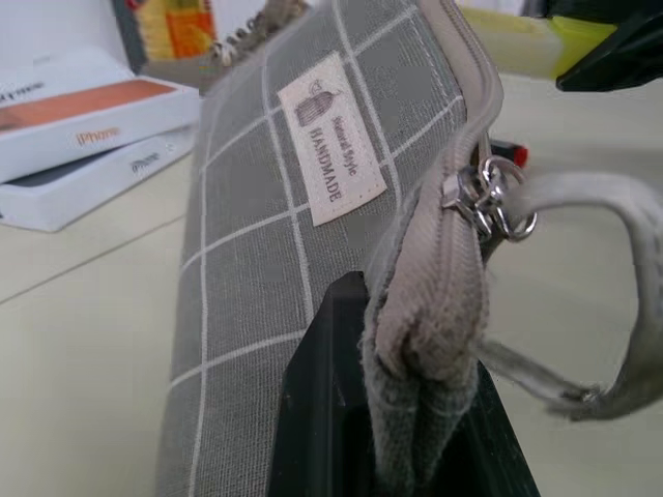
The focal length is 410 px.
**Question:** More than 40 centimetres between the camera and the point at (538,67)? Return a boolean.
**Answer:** False

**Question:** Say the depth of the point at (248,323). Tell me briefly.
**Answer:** The depth is 11.4 centimetres.

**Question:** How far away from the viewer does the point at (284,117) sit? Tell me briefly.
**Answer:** I'd estimate 13.9 centimetres.

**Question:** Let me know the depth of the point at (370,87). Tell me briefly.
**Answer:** 12.0 centimetres.

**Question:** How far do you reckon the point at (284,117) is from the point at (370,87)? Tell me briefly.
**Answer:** roughly 3.3 centimetres

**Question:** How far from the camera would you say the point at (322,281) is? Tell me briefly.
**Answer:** Somewhere near 10.5 centimetres.

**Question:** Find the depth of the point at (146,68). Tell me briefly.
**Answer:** 40.9 centimetres from the camera.

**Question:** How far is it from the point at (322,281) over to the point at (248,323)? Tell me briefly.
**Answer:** Estimated: 2.6 centimetres.

